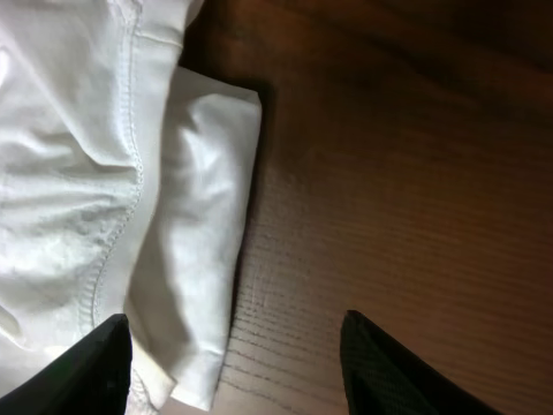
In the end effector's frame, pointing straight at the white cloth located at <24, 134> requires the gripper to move up.
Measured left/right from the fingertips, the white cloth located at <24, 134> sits 10 centimetres to the left.
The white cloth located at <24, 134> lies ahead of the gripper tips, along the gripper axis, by 10 centimetres.
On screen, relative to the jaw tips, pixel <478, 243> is higher.
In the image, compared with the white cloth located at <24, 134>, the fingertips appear lower.
